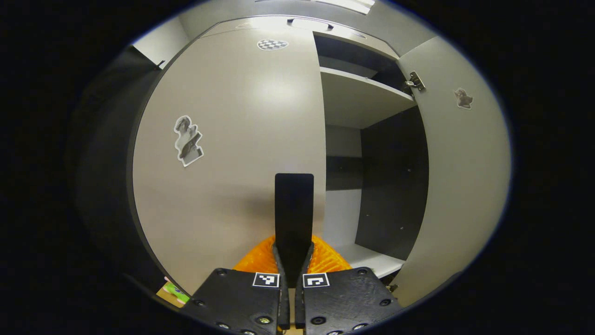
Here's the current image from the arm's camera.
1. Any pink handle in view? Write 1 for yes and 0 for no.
0
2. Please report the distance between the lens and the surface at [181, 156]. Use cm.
12
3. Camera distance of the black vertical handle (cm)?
11
